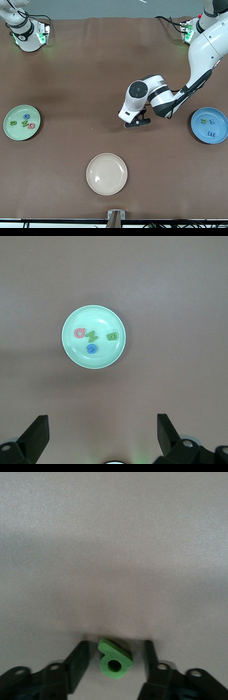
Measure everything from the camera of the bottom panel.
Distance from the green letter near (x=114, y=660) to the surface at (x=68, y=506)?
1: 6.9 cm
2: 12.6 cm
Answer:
2
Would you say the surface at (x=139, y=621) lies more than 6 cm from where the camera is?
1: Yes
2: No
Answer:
1
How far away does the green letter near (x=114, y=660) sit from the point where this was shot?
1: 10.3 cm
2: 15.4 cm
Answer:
2
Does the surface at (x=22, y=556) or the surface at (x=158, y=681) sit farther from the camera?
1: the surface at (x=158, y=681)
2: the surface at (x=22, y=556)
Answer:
2
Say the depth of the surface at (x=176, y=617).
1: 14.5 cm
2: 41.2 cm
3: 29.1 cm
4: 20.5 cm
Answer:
1
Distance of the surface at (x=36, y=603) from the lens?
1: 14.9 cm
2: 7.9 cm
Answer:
1
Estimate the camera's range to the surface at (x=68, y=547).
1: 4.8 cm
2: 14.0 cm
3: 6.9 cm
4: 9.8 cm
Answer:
2
